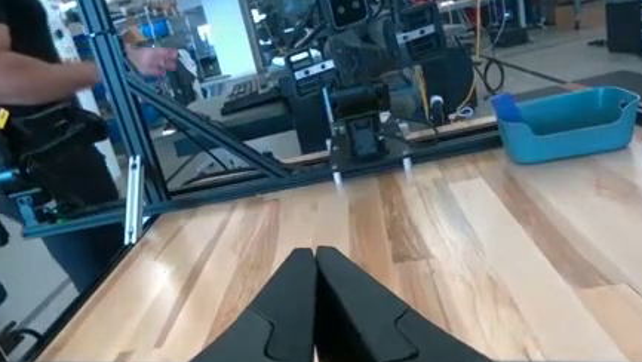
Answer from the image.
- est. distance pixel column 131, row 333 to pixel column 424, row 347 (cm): 47
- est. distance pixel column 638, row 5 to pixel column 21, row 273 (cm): 534
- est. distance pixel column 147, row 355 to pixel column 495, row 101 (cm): 55
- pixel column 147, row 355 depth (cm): 43
